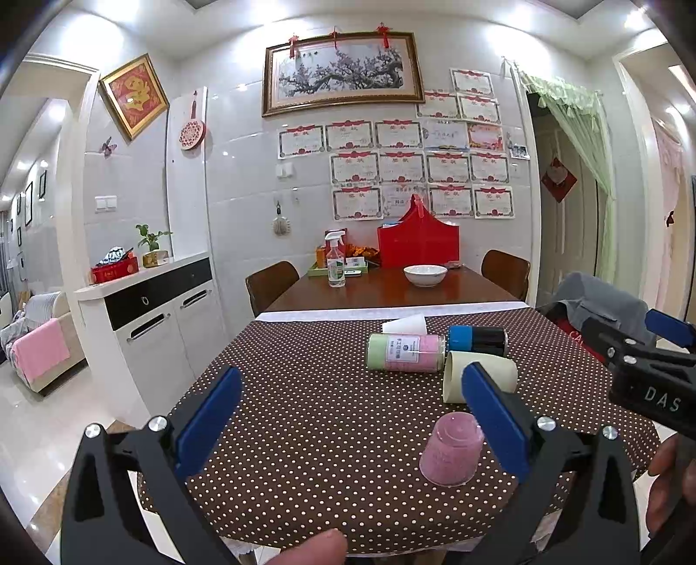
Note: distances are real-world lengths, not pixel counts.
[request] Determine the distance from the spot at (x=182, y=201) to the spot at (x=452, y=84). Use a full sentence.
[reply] Between the spot at (x=182, y=201) and the spot at (x=452, y=84), the distance is 190.2 cm.
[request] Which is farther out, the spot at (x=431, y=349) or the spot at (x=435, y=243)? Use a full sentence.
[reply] In this photo, of the spot at (x=431, y=349) and the spot at (x=435, y=243), the more distant one is the spot at (x=435, y=243).
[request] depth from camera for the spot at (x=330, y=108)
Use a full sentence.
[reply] Seen from the camera, the spot at (x=330, y=108) lies at a depth of 130.0 cm.
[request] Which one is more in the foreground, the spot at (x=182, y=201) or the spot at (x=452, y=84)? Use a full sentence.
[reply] Between the spot at (x=182, y=201) and the spot at (x=452, y=84), the lens is nearest to the spot at (x=452, y=84).
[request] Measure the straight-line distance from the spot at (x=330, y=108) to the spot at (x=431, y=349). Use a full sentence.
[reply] The estimated distance from the spot at (x=431, y=349) to the spot at (x=330, y=108) is 148.1 cm.
